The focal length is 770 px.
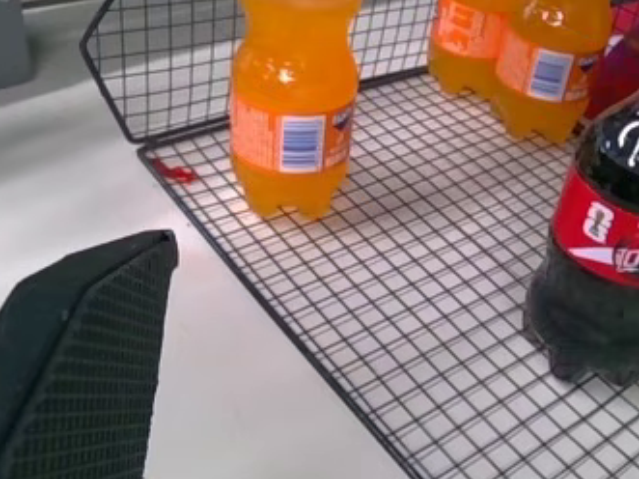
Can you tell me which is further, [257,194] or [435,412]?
[257,194]

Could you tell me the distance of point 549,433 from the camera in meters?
0.314

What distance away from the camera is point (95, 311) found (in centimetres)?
7.7

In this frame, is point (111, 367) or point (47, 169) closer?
point (111, 367)

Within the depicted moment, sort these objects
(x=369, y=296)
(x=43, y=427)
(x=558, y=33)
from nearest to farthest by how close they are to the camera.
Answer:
(x=43, y=427) < (x=369, y=296) < (x=558, y=33)

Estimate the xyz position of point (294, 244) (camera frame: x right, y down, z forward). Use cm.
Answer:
(-1.2, 0.2, 39.1)

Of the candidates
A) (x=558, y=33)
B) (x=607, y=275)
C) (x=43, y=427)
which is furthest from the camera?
(x=558, y=33)

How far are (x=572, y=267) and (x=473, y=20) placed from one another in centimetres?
22.9

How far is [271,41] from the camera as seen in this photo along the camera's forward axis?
350 mm

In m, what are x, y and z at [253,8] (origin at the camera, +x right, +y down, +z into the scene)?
(-0.030, -0.105, 0.346)

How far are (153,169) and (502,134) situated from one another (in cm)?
22.0

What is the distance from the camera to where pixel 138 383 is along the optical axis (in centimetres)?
8.7

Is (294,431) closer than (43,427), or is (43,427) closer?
(43,427)

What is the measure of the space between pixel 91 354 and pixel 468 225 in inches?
14.04

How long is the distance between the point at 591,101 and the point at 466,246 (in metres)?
0.152

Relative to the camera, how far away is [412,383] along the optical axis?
32.9 centimetres

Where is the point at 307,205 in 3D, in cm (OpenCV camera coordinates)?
(-0.5, -1.8, 39.6)

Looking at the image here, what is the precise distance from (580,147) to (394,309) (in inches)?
4.61

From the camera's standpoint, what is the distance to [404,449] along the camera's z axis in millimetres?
303

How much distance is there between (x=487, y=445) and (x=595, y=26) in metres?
0.260

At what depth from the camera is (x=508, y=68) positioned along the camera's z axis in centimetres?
46.1

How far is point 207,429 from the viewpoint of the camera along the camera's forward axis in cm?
30.1

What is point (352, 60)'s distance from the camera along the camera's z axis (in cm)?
36.8
